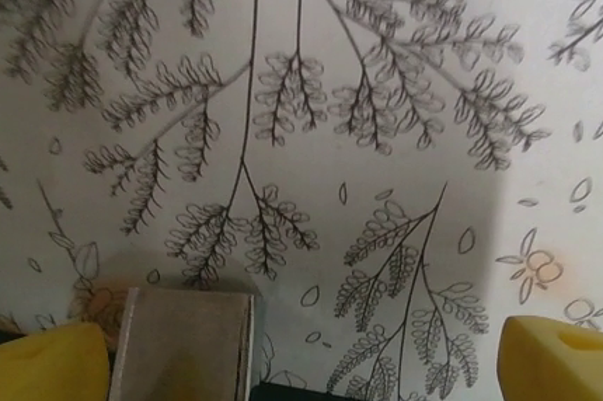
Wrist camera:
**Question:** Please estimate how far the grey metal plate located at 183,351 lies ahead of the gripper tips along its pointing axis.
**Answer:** Estimated 0.5 inches.

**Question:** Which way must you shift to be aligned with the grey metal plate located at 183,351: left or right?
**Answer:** The grey metal plate located at 183,351? left.

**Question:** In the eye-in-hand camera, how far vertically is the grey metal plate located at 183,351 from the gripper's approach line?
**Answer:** Move 0.6 inches down.

